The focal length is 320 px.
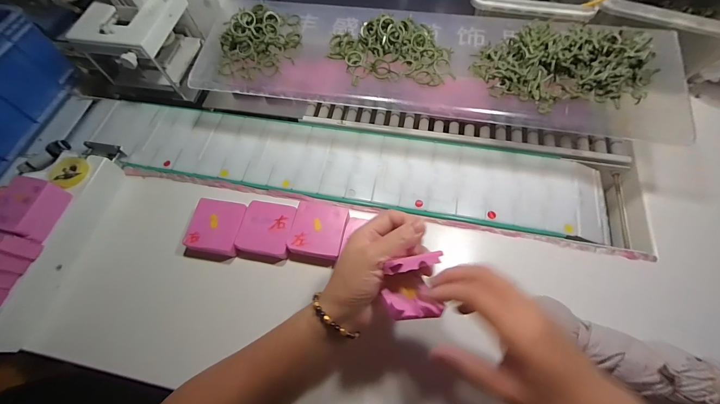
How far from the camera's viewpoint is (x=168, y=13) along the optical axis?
477mm

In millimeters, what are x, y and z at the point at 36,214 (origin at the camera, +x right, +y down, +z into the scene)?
(-379, 15, 371)

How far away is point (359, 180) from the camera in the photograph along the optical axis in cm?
44.7

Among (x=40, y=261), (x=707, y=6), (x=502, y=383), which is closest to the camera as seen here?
(x=502, y=383)

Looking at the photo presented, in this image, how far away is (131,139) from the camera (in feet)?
1.610

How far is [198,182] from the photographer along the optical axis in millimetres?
470

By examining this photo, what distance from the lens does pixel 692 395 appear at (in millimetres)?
290

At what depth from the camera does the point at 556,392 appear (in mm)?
207

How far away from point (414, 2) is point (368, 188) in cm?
43.2

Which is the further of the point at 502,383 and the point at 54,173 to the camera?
the point at 54,173

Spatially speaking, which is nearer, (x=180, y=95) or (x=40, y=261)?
(x=40, y=261)

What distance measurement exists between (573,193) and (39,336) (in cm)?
69.9

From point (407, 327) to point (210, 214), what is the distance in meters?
0.290

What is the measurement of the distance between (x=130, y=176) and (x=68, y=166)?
68 millimetres

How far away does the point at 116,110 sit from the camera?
1.707 ft

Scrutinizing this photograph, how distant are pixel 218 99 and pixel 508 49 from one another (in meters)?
0.450

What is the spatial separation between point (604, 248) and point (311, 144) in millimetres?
415

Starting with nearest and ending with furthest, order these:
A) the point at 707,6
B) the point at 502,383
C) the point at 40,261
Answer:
the point at 502,383, the point at 40,261, the point at 707,6

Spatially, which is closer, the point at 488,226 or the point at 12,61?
the point at 488,226

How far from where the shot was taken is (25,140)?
1.648ft

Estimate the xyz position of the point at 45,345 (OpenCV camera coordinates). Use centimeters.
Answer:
(-38.7, 17.6, 39.0)

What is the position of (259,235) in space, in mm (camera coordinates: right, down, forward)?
(-129, 43, 405)

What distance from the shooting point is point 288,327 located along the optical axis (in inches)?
11.77
